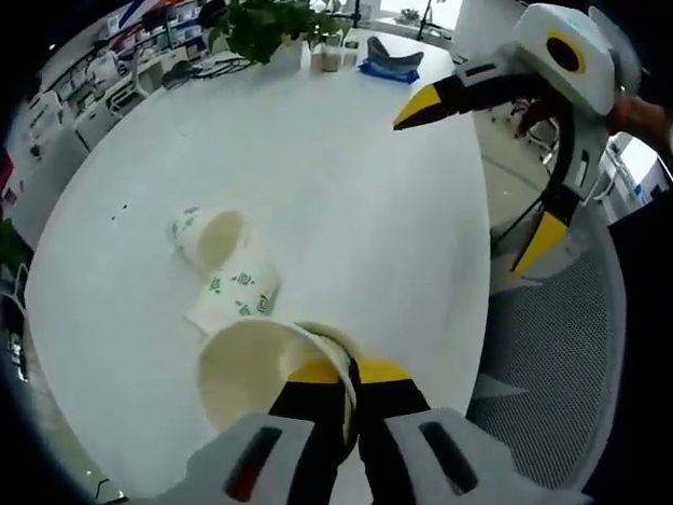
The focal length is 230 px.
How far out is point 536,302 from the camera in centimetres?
22.8

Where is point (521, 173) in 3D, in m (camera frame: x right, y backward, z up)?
(1.858, -1.623, 0.794)

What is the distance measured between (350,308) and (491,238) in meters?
0.242

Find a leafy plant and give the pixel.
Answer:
[276,26]

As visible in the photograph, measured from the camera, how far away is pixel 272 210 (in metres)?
0.278

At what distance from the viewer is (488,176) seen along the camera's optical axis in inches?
60.71

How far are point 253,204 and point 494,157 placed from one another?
2.311 metres

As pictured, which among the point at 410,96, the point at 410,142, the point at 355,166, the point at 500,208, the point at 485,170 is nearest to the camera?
the point at 355,166

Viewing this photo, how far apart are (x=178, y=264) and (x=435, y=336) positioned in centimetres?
31.9

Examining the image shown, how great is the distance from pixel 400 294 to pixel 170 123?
0.635 metres

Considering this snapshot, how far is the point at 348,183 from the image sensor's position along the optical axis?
0.994 ft

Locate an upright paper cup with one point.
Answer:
(258,365)

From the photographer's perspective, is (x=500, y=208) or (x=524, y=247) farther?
(x=500, y=208)

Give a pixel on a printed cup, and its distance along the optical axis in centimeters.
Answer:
(237, 295), 17.2 centimeters

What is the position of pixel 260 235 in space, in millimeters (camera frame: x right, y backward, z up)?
(-92, -262, 20)

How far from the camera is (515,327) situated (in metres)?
0.237

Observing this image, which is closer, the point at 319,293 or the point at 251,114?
the point at 319,293

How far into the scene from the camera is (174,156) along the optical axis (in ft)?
1.076

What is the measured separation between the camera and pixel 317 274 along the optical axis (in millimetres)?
245

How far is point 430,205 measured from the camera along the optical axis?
11.63 inches
